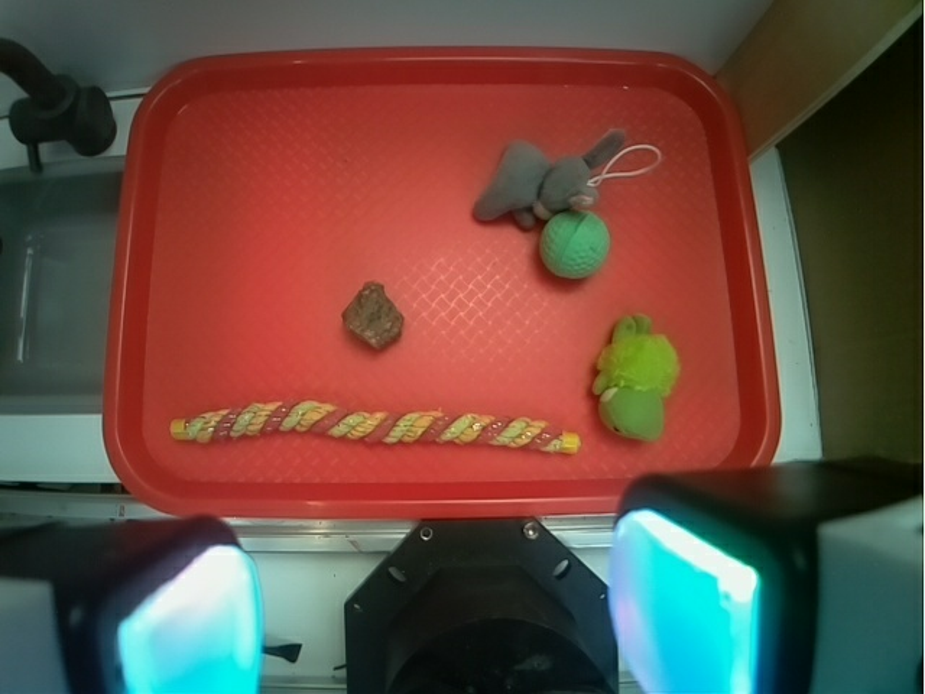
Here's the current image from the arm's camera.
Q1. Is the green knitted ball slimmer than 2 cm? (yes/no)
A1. No

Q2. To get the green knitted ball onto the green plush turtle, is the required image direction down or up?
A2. Down

